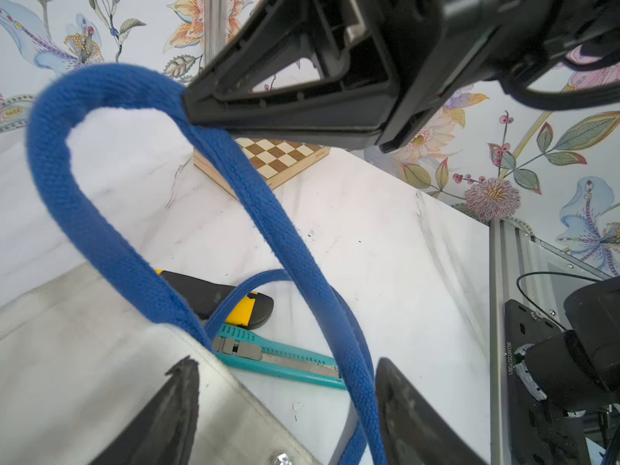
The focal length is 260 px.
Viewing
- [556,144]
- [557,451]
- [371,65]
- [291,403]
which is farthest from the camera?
[556,144]

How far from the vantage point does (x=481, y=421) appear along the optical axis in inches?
11.22

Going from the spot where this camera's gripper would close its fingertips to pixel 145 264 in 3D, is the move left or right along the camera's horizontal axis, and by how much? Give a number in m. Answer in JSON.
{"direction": "left", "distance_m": 0.074}

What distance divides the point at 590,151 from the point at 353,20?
0.57 metres

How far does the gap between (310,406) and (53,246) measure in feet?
1.01

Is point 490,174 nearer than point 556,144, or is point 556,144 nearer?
point 556,144

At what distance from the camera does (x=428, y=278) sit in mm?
393

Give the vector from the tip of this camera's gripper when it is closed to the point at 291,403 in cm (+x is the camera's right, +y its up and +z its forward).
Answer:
(-1.0, -9.9, 14.6)

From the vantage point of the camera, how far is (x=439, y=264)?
1.375 ft

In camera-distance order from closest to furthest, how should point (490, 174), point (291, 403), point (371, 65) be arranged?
1. point (371, 65)
2. point (291, 403)
3. point (490, 174)

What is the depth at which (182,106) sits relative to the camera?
0.10 m

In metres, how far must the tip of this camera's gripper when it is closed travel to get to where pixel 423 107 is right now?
0.10

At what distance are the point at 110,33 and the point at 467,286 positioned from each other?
73.0 cm

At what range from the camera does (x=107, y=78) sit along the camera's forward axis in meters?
0.10

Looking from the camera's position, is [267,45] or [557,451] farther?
[557,451]

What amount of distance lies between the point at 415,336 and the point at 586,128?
422mm

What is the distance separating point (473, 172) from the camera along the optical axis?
53.6 centimetres

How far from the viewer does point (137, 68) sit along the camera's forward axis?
10.0cm

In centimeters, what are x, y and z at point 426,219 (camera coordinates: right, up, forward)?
(20.6, 2.3, 48.8)

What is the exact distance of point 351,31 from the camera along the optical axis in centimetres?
8.8

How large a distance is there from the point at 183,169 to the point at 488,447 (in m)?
0.48

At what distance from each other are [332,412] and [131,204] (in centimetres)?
32.6

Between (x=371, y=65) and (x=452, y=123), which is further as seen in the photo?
(x=452, y=123)

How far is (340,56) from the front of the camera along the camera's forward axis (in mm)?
90

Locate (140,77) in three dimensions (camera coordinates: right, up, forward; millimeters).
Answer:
(-69, 59, 99)

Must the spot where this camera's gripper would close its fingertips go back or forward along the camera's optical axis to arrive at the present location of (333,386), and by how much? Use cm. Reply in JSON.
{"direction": "forward", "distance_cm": 16.2}

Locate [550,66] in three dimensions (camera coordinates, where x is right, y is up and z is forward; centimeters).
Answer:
(8.4, 5.5, 9.8)
